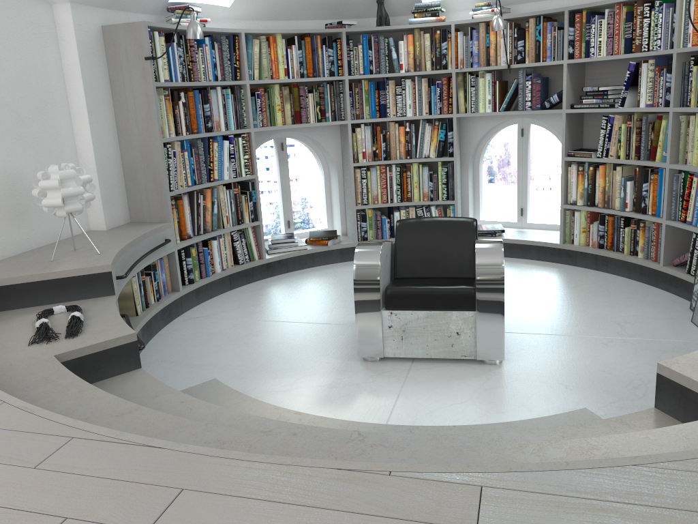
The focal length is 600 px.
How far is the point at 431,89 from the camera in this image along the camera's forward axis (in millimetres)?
5357

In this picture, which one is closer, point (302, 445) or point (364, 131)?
point (302, 445)

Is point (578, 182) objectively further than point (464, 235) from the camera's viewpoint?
Yes

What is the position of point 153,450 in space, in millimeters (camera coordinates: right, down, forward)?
(-468, 493, 1443)

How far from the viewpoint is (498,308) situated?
10.6ft

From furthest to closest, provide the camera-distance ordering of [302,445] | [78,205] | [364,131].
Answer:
[364,131] > [78,205] > [302,445]

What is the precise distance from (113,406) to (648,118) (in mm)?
4010

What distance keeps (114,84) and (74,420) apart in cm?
314

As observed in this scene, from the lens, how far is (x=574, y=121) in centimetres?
494

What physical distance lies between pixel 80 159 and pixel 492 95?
334 cm

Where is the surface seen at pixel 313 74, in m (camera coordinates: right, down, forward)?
(-0.31, -1.46, 5.23)

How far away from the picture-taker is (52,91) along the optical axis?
3854 millimetres

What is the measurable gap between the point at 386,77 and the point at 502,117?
1.11 metres

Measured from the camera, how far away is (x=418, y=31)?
522cm

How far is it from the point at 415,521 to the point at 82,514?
0.67 meters

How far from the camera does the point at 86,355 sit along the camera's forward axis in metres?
2.59

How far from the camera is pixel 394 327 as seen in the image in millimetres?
3384

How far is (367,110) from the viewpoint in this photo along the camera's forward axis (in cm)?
541

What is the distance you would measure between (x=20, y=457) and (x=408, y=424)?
175cm

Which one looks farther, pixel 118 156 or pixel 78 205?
pixel 118 156

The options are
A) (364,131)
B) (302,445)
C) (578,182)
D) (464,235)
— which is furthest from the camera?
(364,131)

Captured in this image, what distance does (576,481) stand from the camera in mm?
1235

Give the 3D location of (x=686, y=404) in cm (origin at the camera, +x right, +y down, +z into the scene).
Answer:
(113, 53, 201)
